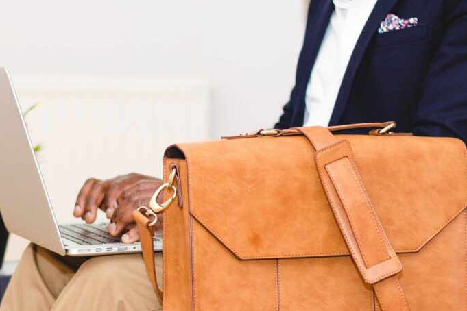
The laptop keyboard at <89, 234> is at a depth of 1.5 metres.
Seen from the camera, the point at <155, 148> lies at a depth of 2.3 metres.
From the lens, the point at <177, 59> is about 2.4 metres away.
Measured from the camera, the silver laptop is 1.4 metres away.
